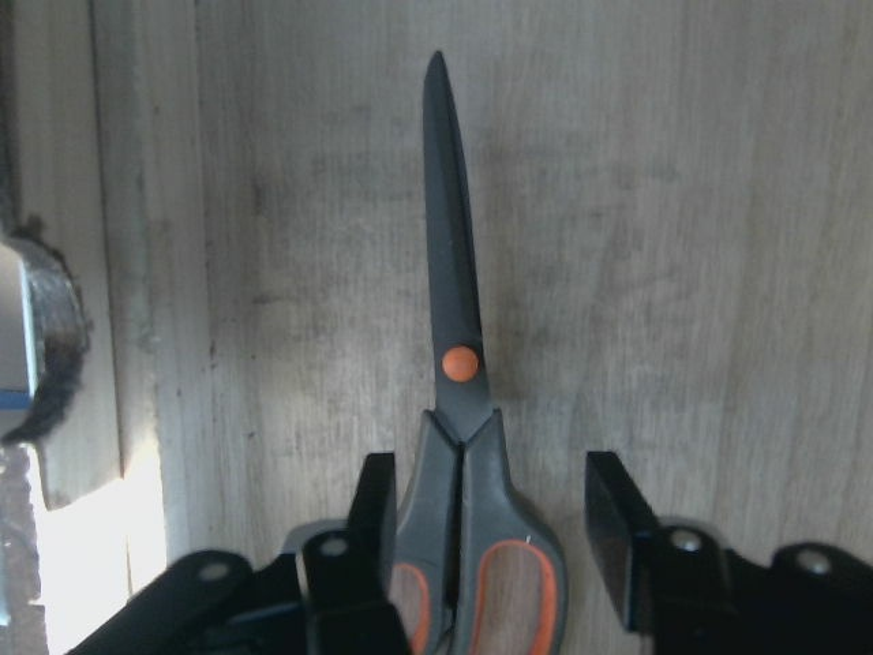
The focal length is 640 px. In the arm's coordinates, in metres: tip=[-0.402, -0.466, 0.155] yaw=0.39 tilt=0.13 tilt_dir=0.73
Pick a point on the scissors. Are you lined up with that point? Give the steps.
Scissors: at (465, 512)
Where the gripper would land: (480, 449)
Error right in the picture ≈ -0.004 m
Error up in the picture ≈ -0.018 m
Picture right, in the arm's axes = (cos(yaw), sin(yaw)) = (cos(0.39), sin(0.39)) = (0.925, 0.380)
Picture up, in the arm's axes = (-sin(yaw), cos(yaw)) = (-0.380, 0.925)
Move = error right × picture right + error up × picture up = -0.004 × (0.925, 0.380) + (-0.018) × (-0.380, 0.925) = (0.003, -0.018) m
Goal = tip + move = (-0.402, -0.466) + (0.003, -0.018) = (-0.399, -0.484) m
Length of the move = √(0.003² + (-0.018)²) = 0.018 m
Lined up (within 0.02 m)? 0.018 < 0.02, so yes
